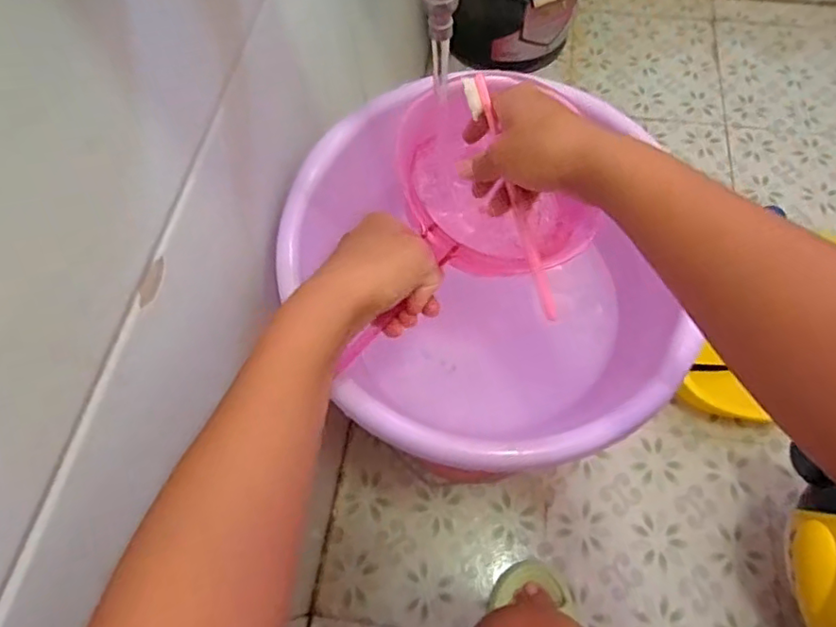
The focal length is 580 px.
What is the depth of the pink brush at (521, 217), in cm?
40.3
